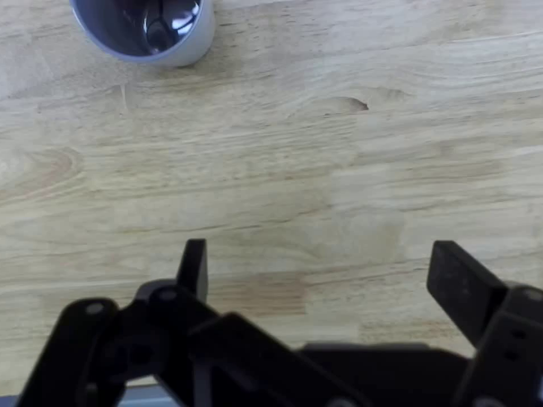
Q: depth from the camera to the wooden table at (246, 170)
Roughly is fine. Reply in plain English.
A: 40cm, roughly.
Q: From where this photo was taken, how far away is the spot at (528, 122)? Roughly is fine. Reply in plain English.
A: Somewhere near 40cm.
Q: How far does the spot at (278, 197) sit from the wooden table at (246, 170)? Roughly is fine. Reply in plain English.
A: The distance is about 4cm.
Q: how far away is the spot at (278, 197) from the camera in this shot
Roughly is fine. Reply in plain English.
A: Depth: 41cm.
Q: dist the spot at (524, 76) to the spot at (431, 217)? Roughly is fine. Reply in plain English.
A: approx 15cm
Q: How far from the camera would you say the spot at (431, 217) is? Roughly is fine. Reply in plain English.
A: About 42cm from the camera.
